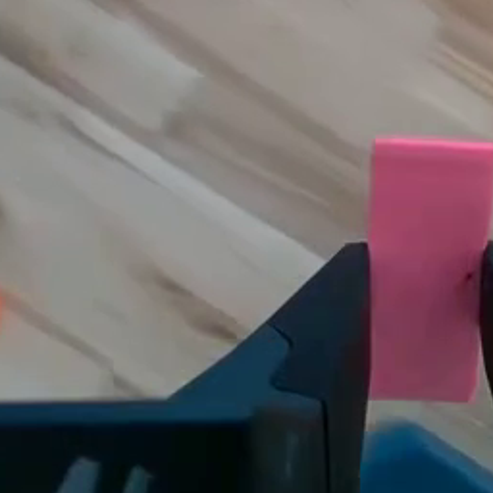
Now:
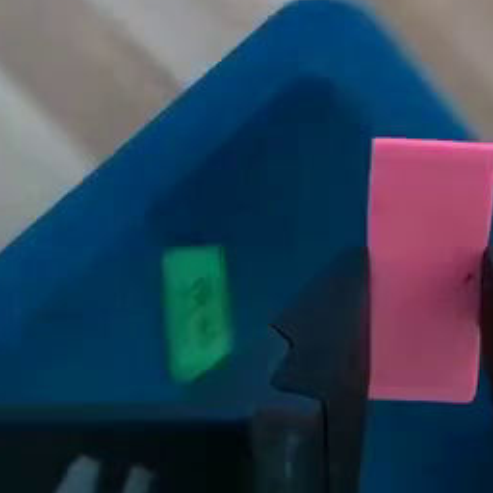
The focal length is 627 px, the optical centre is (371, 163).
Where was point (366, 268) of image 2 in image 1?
on the gripper
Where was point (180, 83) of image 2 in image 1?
hidden
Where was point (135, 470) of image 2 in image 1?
on the gripper
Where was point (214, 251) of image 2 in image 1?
out of view
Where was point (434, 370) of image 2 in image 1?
moved
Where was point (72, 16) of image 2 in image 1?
hidden
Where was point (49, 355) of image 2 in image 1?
out of view
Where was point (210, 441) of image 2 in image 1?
on the gripper
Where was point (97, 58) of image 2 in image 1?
hidden
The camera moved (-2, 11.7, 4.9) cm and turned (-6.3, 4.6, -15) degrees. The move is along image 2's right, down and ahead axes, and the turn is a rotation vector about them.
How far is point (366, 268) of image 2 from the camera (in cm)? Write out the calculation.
Match in image 1: it moves with the camera, so can't triangulate
Depth: about 9.4 cm
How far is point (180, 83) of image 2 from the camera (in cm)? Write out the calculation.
Match in image 1: hidden, so can't triangulate
Depth: about 23.4 cm
